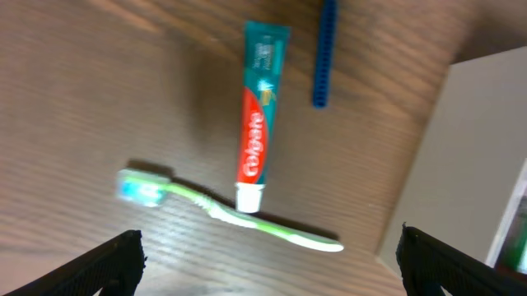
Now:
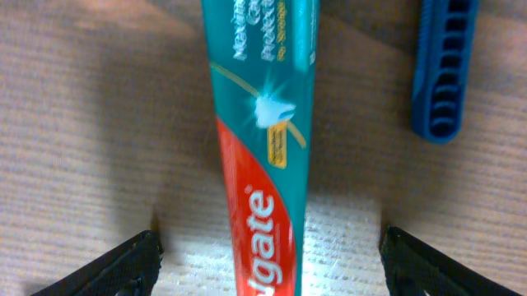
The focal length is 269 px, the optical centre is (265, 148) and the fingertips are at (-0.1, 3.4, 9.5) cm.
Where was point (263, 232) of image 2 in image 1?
[257, 128]
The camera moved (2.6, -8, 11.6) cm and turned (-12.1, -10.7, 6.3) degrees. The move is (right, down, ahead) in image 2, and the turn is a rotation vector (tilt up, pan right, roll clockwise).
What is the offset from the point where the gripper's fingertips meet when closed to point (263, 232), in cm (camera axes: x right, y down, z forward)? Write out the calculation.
Match in image 1: (257, 128)
Lens distortion: small
Corrected for the turn = (257, 128) rotated by (12.1, 10.7, -6.3) degrees = (303, 67)
Disparity in y = 67 - 232 = -165 px
Pixels from centre = 67 - 148 = -81 px
Depth = (focal length · move down - pixels from centre · move ahead) / disparity = (269 · (-8) - (-81) · 11.6) / (-165) = (-2152 - (-939.6)) / (-165) = -1212.4 / (-165) = 7.3 cm
Right of the camera = (x - centre x) · depth / focal length = (263 - 265) · 7.3 / 269 = -0.1 cm
Down from the camera = (y - centre y) · depth / focal length = (232 - 148) · 7.3 / 269 = 2.3 cm
Offset = (right, down, depth) - fingertips = (-0.1, 2.3, 7.3) - (-0.1, 3.4, 9.5) = (0.0, -1.1, -2.2) cm
Would closing now pinch that exact spot? no
